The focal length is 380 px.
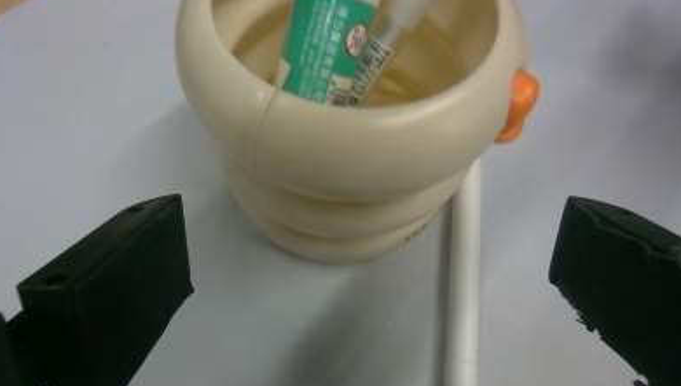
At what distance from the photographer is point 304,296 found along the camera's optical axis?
165mm

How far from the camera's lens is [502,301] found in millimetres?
170

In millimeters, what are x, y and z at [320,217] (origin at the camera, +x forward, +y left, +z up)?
(118, 6, -8)

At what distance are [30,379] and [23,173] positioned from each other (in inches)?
6.61

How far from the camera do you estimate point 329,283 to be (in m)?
0.17

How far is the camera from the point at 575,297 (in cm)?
8.3

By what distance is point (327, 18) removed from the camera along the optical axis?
109mm

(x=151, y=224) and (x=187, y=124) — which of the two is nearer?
(x=151, y=224)

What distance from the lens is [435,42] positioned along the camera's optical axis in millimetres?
148

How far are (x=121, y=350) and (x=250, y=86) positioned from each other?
0.06 m

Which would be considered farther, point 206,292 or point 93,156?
point 93,156

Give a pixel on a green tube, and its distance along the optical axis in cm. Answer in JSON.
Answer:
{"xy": [327, 42], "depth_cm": 11.2}

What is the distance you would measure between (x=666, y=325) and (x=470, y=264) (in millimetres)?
101

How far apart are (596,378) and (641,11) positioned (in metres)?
0.24

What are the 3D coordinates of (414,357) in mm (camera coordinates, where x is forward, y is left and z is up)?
(158, -31, -68)

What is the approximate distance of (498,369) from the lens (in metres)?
0.16

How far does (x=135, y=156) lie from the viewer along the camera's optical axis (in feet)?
0.62

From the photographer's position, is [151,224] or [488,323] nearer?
[151,224]
